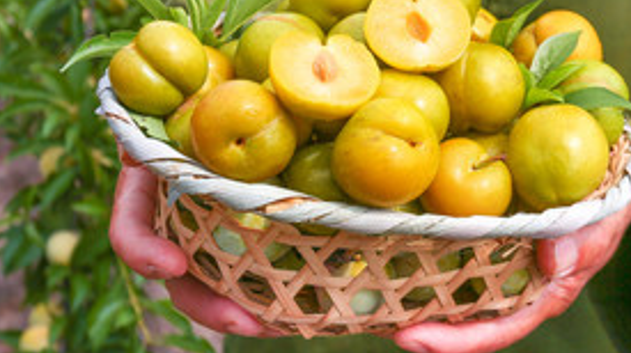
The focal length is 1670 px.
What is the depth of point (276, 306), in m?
0.875
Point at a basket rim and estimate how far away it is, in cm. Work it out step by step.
Position in the image: (359, 216)
Edges: (120, 143), (629, 202)
Size in pixels = sqrt((629 - 120)^2 + (202 - 143)^2) = 512 px
Actual size: about 25.4 cm
Depth = focal length * actual size / size in pixels = 1670 * 25.4 / 512 = 82.8 cm
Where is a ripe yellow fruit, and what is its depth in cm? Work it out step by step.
Position in the image: (556, 154)
Edges: (526, 202), (583, 111)
Size in pixels = sqrt((583 - 526)^2 + (202 - 111)^2) = 107 px
Actual size: about 5.6 cm
Depth = focal length * actual size / size in pixels = 1670 * 5.6 / 107 = 87.4 cm
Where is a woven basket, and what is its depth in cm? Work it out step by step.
Position in the image: (356, 244)
Edges: (159, 225), (627, 202)
Size in pixels = sqrt((627 - 159)^2 + (225 - 202)^2) = 469 px
Actual size: about 24.3 cm
Depth = focal length * actual size / size in pixels = 1670 * 24.3 / 469 = 86.5 cm
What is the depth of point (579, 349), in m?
1.078
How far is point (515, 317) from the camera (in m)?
0.911
